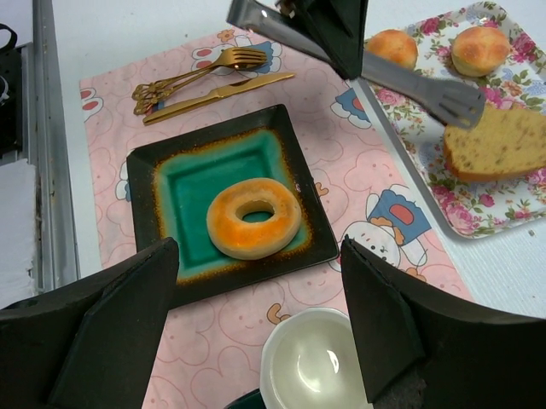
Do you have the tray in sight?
Yes
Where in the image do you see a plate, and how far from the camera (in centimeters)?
(145, 170), 40.7 centimetres
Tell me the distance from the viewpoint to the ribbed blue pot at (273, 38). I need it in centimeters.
Not in frame
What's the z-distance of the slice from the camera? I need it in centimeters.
34.1 centimetres
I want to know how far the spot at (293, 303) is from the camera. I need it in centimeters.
33.9 centimetres
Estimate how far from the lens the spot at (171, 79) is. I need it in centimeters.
47.2 centimetres
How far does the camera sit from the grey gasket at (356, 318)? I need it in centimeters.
Not in view
